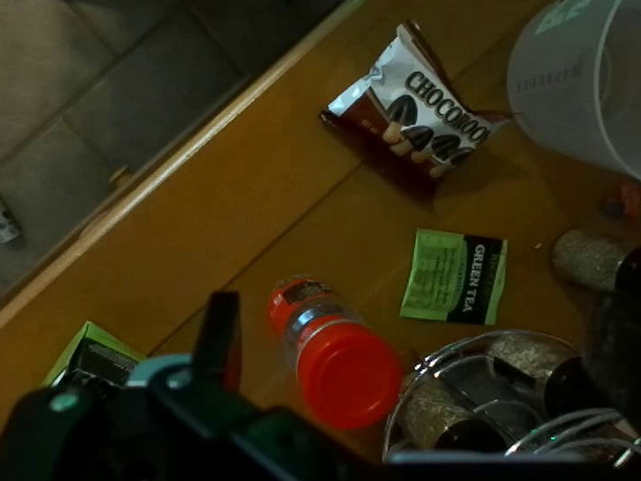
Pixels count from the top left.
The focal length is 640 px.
**Suppose the photo is turned upside down. Does the red-capped jar end up nearer the bottom than the snack packet at column 401, row 117?**
No

**If you slide a sheet of paper up over the printed photo from its bottom edge, which of the snack packet at column 401, row 117 or the red-capped jar gets hidden first?**
The red-capped jar

